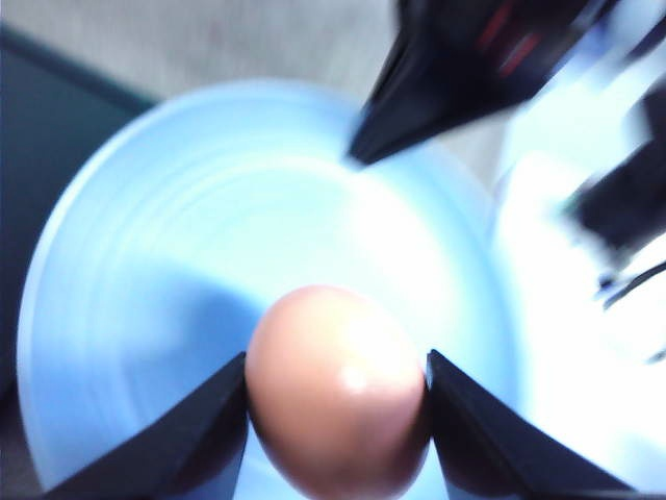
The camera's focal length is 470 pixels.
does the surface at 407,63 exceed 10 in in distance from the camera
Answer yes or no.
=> no
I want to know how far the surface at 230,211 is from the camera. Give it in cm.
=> 20.4 cm
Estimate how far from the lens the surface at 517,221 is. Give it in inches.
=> 14.2 in
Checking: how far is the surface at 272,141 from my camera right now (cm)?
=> 21.0 cm
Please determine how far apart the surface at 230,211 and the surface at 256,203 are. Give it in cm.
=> 1.2 cm
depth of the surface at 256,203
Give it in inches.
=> 8.3 in
